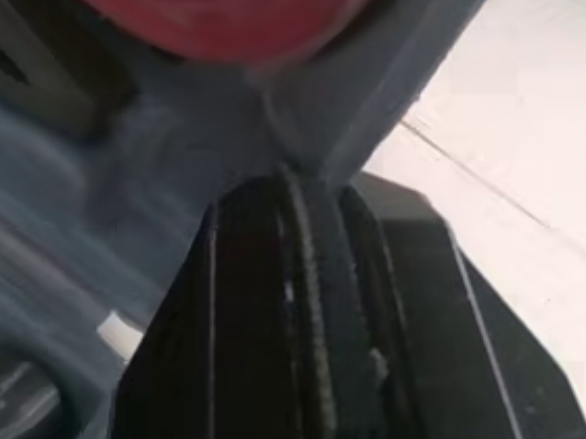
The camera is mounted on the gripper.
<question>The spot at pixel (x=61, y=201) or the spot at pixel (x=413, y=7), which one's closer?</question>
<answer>The spot at pixel (x=413, y=7).</answer>
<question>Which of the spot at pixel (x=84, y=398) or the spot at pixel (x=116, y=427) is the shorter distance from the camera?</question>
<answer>The spot at pixel (x=116, y=427).</answer>
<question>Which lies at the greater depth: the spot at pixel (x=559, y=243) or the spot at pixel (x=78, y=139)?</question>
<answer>The spot at pixel (x=559, y=243).</answer>
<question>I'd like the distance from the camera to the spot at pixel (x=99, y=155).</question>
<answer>0.111 meters.</answer>
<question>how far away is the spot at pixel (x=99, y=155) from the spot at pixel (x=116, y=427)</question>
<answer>0.055 meters.</answer>
